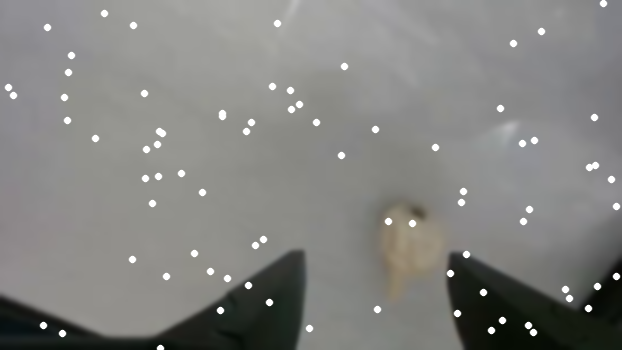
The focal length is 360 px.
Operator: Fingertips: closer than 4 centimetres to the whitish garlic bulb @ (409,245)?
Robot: No
